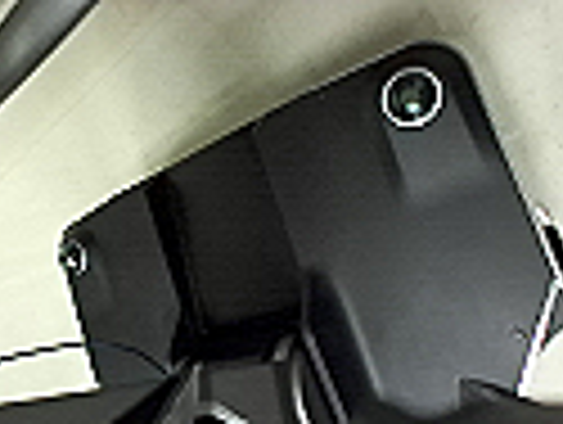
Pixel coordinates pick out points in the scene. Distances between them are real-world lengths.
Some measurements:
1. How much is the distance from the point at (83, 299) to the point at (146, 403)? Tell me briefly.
Just about 0.608m.
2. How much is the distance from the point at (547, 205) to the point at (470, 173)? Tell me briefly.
Just about 0.305m.
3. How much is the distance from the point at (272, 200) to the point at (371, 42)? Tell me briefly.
Just about 0.332m.
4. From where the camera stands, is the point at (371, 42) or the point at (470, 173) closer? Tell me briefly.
It looks like the point at (470, 173) is nearer.
